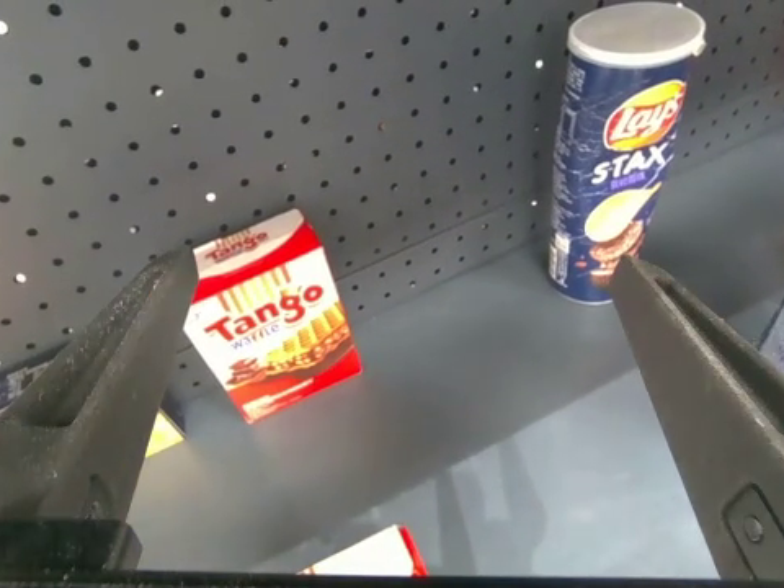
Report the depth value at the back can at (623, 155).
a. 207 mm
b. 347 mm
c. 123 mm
b
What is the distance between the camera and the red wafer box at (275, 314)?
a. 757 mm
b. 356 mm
b
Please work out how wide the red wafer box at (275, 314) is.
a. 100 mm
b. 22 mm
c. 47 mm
a
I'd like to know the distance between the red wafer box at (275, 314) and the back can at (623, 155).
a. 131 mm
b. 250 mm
b
